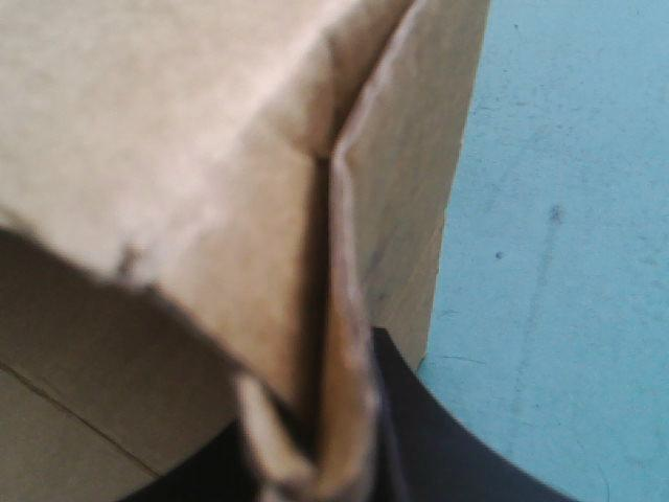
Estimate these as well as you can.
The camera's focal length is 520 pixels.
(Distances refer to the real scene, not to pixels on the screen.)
straight-line distance pixel column 163, row 481 to pixel column 424, row 403 = 0.04 meters
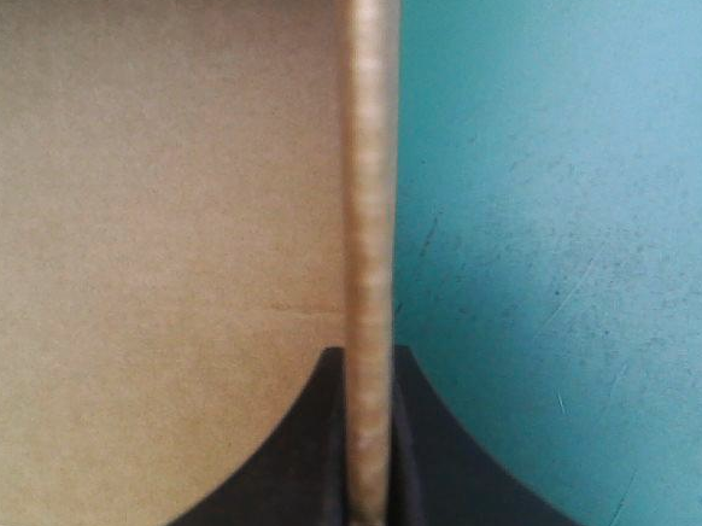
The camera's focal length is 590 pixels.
straight-line distance pixel column 499, row 218 to pixel column 497, row 237 = 0.01 meters
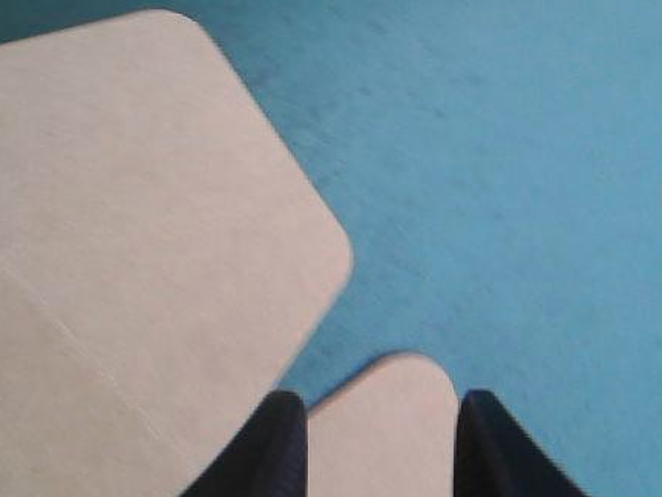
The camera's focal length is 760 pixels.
straight-line distance pixel column 176, row 329 to pixel column 201, row 247 = 0.03 meters
